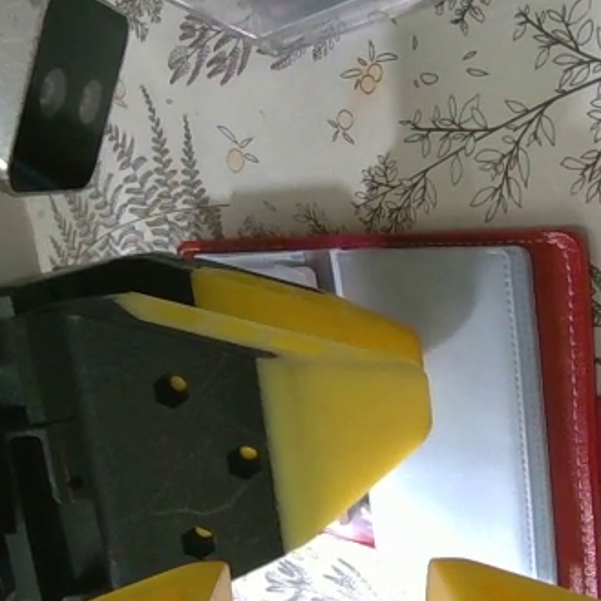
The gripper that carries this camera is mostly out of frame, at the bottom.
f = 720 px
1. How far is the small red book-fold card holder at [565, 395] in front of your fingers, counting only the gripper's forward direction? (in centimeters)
about 7.4cm
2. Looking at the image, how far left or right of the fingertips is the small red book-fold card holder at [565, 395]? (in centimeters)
right 5.6cm
